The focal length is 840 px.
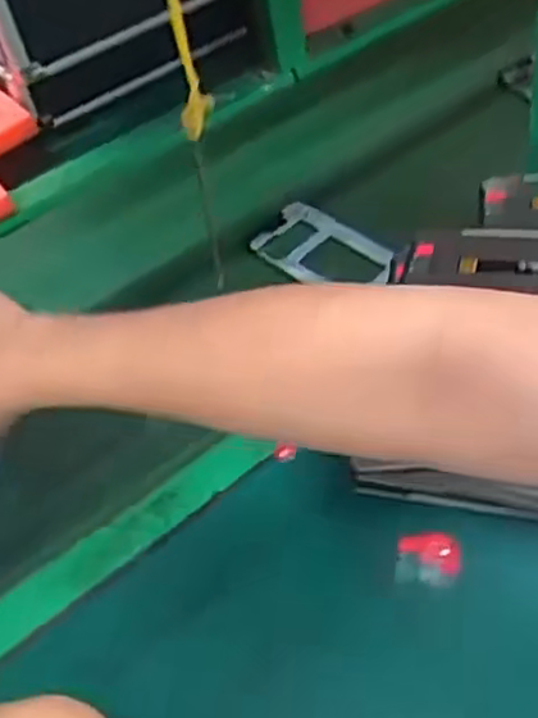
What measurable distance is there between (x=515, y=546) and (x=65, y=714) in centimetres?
31.8

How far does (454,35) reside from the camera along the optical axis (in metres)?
1.060

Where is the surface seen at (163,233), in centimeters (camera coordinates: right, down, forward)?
(-10.5, -12.5, 84.3)

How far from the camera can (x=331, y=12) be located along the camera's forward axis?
981mm

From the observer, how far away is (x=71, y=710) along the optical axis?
39.4cm

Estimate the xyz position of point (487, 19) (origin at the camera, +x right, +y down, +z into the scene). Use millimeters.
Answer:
(289, -449, 1057)

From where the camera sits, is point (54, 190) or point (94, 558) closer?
point (94, 558)

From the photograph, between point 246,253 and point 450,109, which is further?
point 450,109

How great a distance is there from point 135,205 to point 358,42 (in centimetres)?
39.0

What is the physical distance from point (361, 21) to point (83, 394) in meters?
0.740

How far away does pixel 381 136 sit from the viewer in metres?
0.889

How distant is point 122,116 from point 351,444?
62.4 centimetres

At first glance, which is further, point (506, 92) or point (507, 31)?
point (507, 31)

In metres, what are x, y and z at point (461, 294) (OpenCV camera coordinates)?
(0.090, -0.030, 0.384)

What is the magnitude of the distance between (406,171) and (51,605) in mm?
507

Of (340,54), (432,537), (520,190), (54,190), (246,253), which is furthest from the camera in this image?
(340,54)

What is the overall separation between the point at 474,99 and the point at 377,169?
159 millimetres

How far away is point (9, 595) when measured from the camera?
58.5 centimetres

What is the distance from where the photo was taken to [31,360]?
464 mm

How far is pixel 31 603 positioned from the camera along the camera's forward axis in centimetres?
57.3

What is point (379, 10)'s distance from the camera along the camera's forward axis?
3.316ft

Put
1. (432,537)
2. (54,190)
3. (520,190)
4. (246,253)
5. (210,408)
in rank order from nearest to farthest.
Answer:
1. (210,408)
2. (432,537)
3. (520,190)
4. (246,253)
5. (54,190)

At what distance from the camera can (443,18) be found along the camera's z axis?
1.042m
